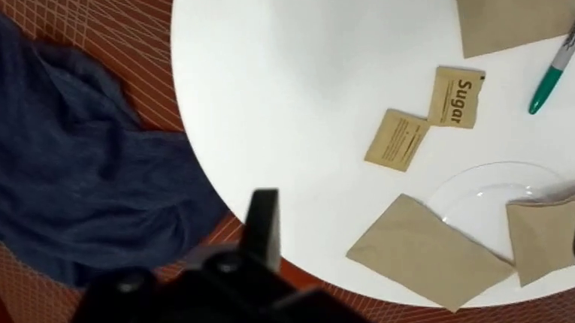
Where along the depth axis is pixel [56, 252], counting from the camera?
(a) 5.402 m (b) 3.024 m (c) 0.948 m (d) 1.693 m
(c) 0.948 m
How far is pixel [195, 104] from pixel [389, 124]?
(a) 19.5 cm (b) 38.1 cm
(a) 19.5 cm
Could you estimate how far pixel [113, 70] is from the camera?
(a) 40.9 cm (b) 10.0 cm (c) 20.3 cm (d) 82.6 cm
(d) 82.6 cm
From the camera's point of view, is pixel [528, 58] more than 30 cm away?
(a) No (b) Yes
(b) Yes
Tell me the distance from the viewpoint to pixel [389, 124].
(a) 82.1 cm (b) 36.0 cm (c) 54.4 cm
(c) 54.4 cm
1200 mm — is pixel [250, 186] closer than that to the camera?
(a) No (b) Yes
(b) Yes
